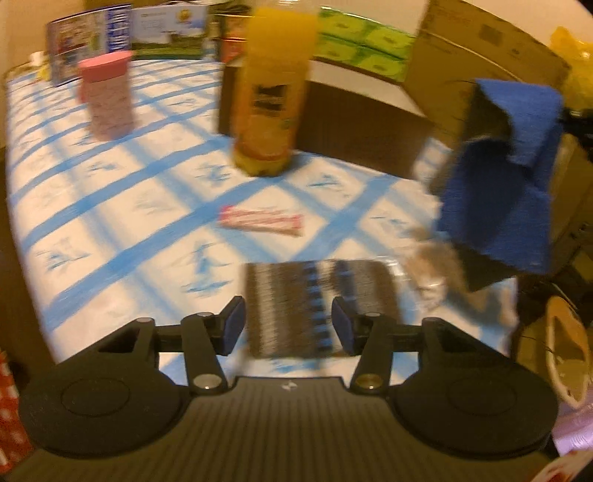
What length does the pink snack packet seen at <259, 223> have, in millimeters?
Around 95 mm, longest side.

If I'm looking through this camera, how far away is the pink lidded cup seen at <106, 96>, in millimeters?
Its depth is about 313 mm.

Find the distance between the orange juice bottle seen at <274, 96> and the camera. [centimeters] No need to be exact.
It's 29 cm away.

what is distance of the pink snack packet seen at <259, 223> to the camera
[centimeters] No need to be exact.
30 cm from the camera.

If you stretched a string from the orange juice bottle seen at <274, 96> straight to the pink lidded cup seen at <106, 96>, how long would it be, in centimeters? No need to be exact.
About 27 cm, straight-line.

